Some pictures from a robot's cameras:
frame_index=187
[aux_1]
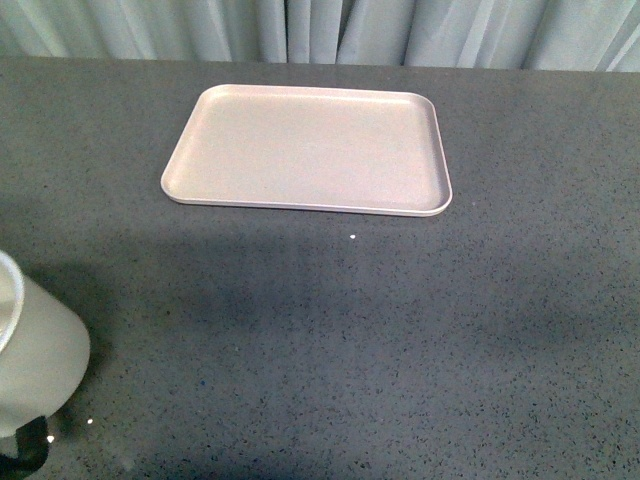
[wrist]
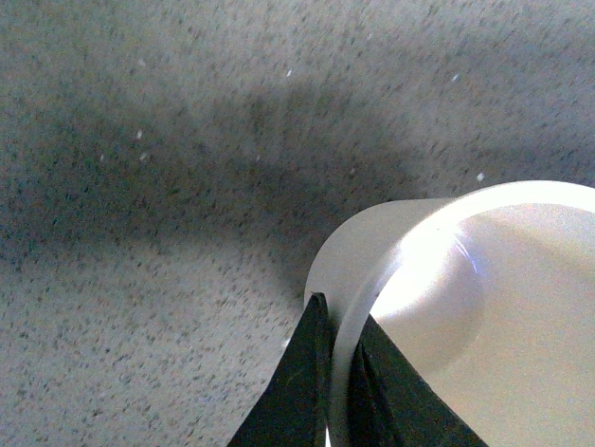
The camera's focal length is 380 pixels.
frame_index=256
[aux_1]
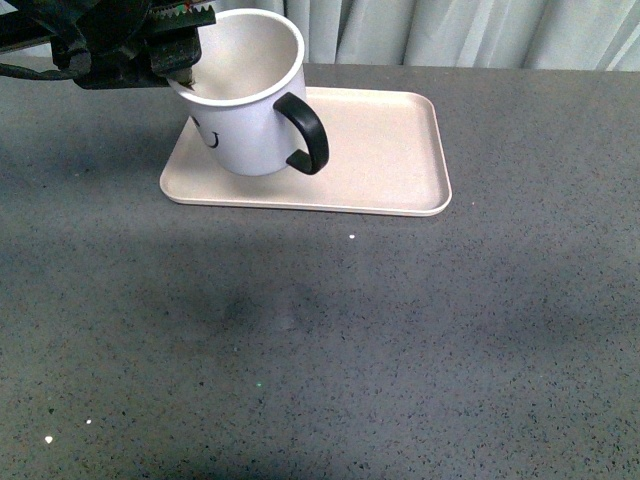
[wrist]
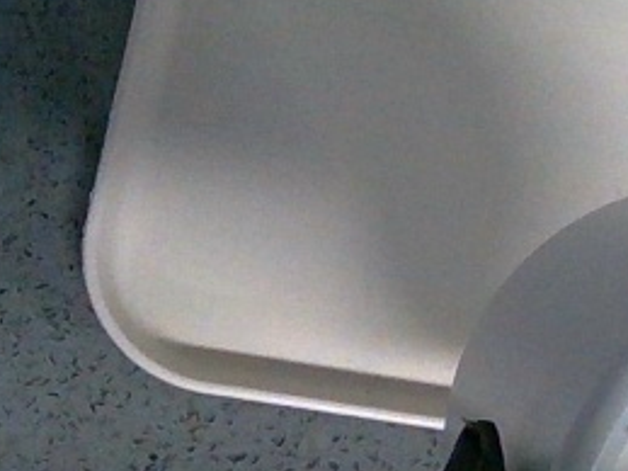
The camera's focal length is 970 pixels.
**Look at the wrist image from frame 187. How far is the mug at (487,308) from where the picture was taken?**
Roughly 16.3 cm

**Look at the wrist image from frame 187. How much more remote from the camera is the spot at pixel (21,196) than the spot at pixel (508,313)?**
Roughly 3.2 cm

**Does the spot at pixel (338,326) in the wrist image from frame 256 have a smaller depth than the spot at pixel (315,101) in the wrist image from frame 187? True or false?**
False

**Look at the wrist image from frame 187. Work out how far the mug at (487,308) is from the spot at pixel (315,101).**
Roughly 13.1 cm

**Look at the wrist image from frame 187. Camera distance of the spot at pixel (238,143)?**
Roughly 19.6 cm

